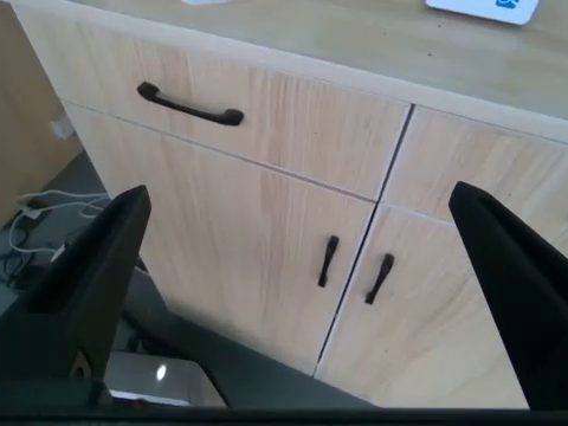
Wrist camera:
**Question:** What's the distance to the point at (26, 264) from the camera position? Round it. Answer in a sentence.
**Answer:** The point at (26, 264) sits about 50 inches away.

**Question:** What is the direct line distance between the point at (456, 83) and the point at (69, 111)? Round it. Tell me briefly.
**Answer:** Somewhere around 18 inches.

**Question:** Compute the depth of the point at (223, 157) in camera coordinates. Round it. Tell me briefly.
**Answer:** 18 inches, roughly.

